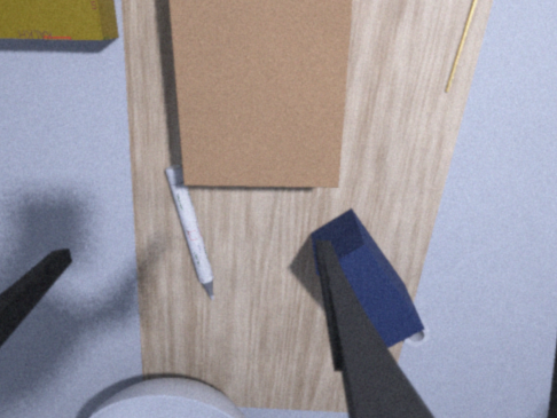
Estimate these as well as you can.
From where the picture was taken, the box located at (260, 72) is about 291 mm away.
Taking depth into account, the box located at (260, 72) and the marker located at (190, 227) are 163 mm apart.
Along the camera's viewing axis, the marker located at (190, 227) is 391 mm out.
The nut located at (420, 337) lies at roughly 451 mm from the camera.
